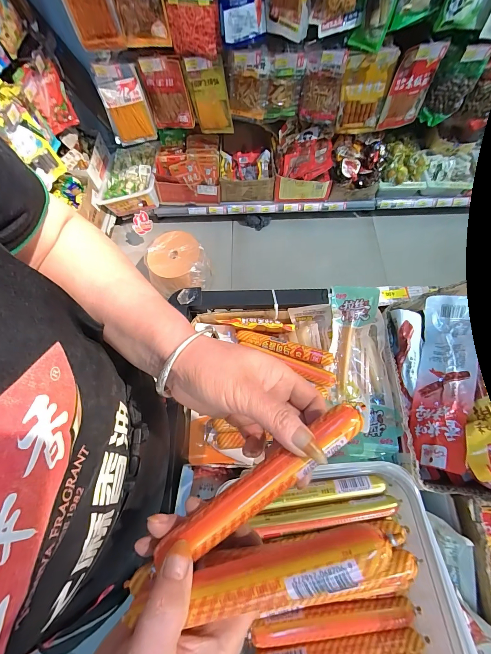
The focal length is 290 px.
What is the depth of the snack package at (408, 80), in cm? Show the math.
Endpoints: (430, 42), (391, 129)
True size ≈ 37.6 cm
Apparent size = sqrt((430 - 391)^2 + (129 - 42)^2) = 95 px
Distance from the camera = focal length * true size / apparent size = 290 * 37.6 / 95 = 114.8 cm
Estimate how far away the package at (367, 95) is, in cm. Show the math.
Endpoints: (382, 46), (357, 134)
True size ≈ 36.6 cm
Apparent size = sqrt((382 - 357)^2 + (134 - 46)^2) = 91 px
Distance from the camera = focal length * true size / apparent size = 290 * 36.6 / 91 = 116.6 cm
